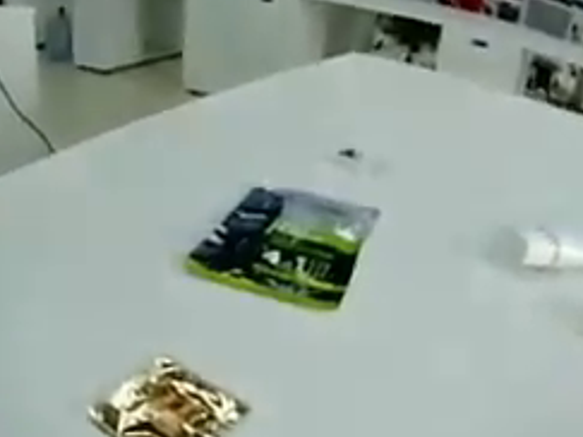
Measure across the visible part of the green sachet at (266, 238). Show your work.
Real size: about 11.6 cm
Edge pixels: (216, 226), (355, 261)
Size in pixels = sqrt((355 - 216)^2 + (261 - 226)^2) = 143 px
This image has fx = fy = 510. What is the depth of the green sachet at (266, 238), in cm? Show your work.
Depth = focal length * real size / size in pixels = 510 * 11.6 / 143 = 41.4 cm
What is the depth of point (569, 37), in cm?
316.2
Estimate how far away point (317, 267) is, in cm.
37.8
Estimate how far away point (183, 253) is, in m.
0.386
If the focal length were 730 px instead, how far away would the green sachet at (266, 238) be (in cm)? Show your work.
Depth = focal length * real size / size in pixels = 730 * 11.6 / 143 = 59.2 cm
